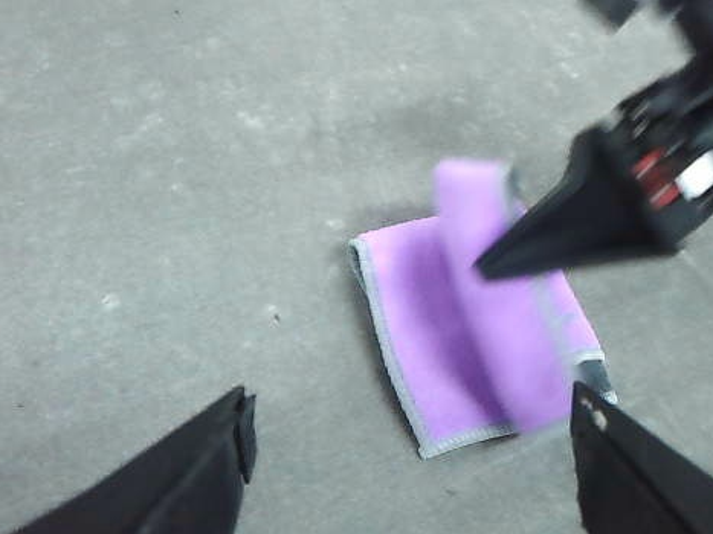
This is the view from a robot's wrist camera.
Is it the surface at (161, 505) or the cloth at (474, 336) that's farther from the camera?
the cloth at (474, 336)
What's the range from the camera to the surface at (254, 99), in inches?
18 in
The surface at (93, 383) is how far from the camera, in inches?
13 in
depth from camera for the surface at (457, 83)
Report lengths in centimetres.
49 cm
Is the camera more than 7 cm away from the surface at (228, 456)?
yes
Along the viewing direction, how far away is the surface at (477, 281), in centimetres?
32 cm
